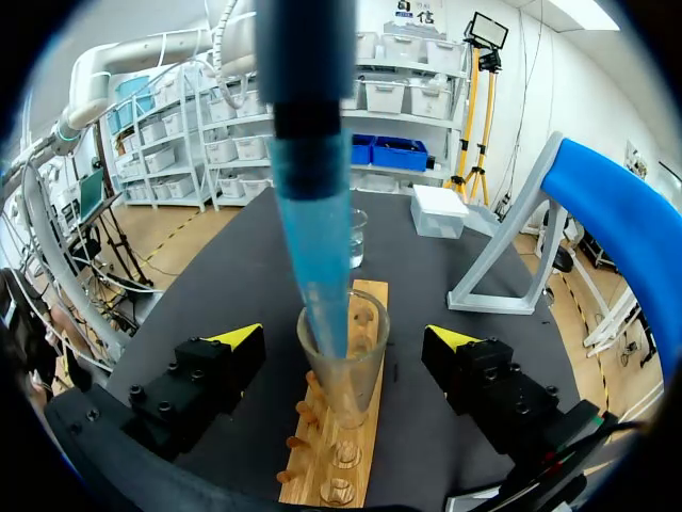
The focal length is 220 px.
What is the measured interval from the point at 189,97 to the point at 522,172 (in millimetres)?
3772

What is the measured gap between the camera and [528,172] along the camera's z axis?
177.9 centimetres

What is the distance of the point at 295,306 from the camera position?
30.6 centimetres

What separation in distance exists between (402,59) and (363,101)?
0.470m

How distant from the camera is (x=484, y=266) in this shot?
248 mm

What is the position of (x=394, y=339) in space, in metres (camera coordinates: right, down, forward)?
(0.062, 0.114, 0.264)

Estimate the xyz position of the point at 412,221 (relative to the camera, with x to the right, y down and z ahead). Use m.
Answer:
(0.156, -0.064, 0.502)

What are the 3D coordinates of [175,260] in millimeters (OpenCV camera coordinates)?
(-1456, 99, 1520)

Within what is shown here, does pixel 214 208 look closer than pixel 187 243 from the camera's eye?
No

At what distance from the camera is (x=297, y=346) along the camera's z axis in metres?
0.256

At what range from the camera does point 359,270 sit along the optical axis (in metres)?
0.368

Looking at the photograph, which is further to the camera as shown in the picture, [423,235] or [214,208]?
[214,208]

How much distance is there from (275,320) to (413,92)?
160.9 cm

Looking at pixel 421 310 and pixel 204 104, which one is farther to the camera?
pixel 204 104

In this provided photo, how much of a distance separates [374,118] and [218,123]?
58.48 inches

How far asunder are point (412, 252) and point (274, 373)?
1.019ft

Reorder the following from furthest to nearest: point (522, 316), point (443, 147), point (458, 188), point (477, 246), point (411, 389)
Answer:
point (443, 147) > point (458, 188) > point (477, 246) > point (522, 316) > point (411, 389)

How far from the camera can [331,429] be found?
11.4cm

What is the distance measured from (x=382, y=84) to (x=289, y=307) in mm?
1526

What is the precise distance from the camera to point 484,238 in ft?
1.472

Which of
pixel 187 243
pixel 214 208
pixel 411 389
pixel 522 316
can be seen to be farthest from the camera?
pixel 214 208

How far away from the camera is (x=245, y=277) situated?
0.349 metres

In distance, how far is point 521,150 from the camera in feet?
5.486
